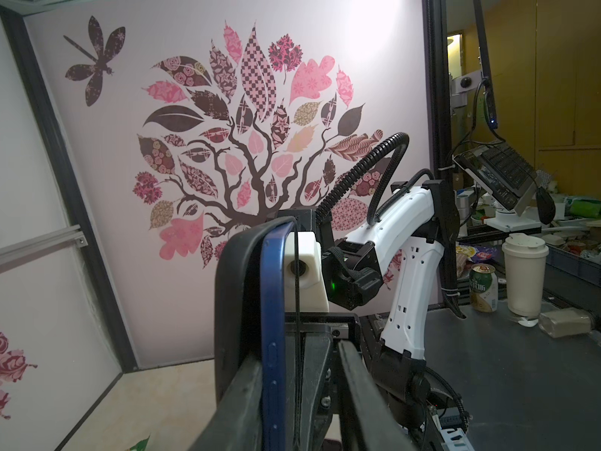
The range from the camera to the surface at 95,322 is 76.7 centimeters.
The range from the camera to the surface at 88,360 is 72.9 centimeters.
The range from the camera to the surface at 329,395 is 18.5 centimeters.
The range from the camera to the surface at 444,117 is 63.6 centimeters.
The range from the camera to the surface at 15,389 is 56.2 centimeters.
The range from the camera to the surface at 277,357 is 7.6 centimeters.
